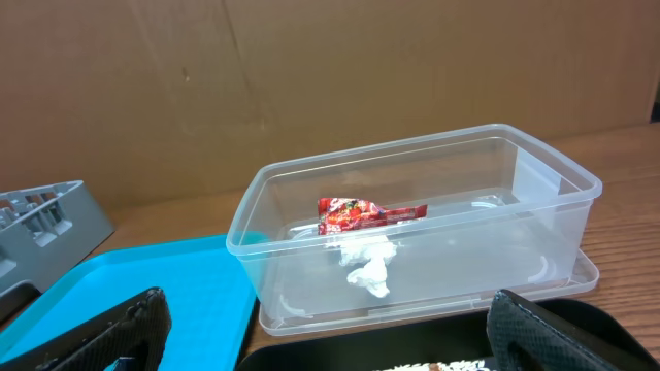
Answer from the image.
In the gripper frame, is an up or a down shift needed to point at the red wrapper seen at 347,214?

Down.

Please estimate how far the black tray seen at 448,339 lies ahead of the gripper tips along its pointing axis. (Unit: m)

0.110 meters.

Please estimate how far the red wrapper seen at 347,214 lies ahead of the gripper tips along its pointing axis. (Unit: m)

0.291 meters.

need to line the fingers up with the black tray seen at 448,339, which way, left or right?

Right.

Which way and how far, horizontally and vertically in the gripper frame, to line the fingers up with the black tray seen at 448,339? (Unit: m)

0.092 meters right, 0.142 meters down.

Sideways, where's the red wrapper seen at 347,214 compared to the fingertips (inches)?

0.9 inches right.

